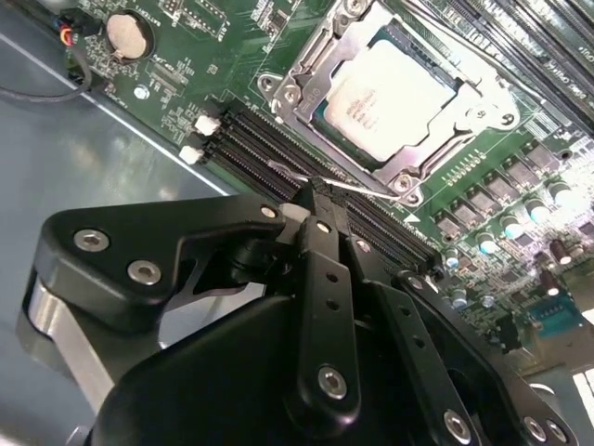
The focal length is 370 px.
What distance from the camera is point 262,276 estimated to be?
111mm

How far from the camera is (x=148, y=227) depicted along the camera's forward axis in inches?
3.18

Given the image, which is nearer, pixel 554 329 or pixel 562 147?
pixel 562 147

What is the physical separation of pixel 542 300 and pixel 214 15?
0.758 ft

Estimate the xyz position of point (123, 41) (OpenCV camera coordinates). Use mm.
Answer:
(-82, -86, 174)

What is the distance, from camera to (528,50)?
142 mm

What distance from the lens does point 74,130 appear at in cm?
17.8

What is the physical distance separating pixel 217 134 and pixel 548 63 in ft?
0.479

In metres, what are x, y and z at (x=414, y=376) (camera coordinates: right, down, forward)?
(0.024, 0.031, 0.072)

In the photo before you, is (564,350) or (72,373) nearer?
(72,373)

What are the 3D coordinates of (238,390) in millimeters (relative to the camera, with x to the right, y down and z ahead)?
(-9, 28, 61)

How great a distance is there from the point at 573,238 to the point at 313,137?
0.141m

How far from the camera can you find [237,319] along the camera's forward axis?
0.248 ft

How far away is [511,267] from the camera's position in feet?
0.666

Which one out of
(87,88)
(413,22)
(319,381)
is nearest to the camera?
(319,381)

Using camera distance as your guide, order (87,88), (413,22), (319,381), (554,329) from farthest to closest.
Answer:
(554,329)
(87,88)
(413,22)
(319,381)

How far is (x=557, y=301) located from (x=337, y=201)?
15.3cm

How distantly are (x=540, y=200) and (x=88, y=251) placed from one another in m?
0.191

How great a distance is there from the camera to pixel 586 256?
0.189 metres

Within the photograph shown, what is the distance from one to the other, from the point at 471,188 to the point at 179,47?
158mm

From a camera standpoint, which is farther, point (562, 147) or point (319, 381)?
point (562, 147)

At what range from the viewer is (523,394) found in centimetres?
8.6

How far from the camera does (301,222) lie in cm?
12.3
